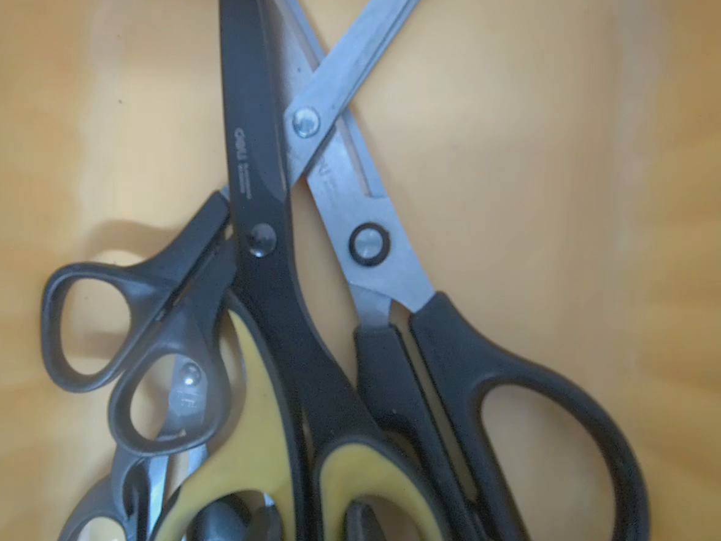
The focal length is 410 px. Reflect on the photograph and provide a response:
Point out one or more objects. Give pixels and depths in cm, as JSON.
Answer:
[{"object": "yellow-handled scissors", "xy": [250, 411], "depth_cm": 9.1}]

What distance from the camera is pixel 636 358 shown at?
0.113 metres

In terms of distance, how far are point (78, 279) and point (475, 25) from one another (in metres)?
0.128

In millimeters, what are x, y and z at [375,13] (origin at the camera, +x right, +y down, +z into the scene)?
(3, -63, 113)

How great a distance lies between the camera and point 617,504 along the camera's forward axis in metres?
0.106

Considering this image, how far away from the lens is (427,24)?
0.376 feet

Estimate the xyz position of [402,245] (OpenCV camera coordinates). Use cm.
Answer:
(1.0, -0.6, 11.1)

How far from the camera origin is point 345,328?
0.382 feet

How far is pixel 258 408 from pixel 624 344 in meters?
0.093

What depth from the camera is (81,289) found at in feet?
0.388

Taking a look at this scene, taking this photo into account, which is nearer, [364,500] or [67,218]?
[364,500]

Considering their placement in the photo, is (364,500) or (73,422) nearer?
(364,500)

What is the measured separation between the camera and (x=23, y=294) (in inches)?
4.38

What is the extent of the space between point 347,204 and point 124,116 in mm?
73

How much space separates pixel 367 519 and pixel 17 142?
0.131 metres

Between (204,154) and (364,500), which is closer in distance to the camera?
(364,500)

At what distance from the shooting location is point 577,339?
11.3 cm

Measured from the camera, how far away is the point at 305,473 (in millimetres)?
91
